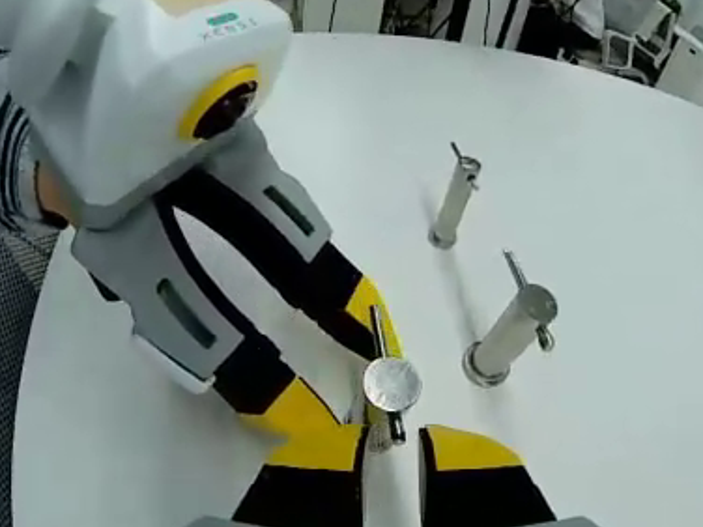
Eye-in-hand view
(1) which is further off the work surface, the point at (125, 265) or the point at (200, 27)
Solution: point at (200, 27)
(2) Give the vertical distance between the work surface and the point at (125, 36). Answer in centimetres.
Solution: 15.8
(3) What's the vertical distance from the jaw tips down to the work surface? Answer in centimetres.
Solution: 4.9
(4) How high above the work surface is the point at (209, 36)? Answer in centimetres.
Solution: 15.4
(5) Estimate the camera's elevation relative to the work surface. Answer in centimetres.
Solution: 18.4
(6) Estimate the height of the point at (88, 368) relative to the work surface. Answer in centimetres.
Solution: 0.0
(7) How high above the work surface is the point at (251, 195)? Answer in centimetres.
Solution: 8.1
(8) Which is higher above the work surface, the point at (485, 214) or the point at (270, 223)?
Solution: point at (270, 223)
